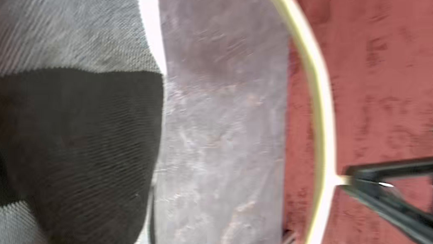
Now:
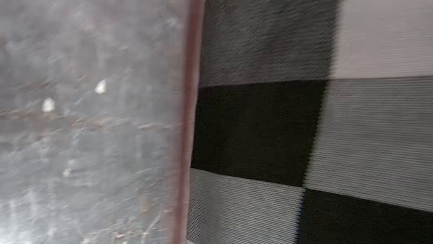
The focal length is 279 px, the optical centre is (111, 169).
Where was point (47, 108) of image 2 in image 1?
out of view
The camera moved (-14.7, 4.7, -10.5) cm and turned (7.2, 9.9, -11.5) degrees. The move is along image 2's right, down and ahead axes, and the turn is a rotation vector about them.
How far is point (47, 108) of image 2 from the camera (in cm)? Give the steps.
Match in image 1: out of view, so can't triangulate
Depth ≈ 16.7 cm
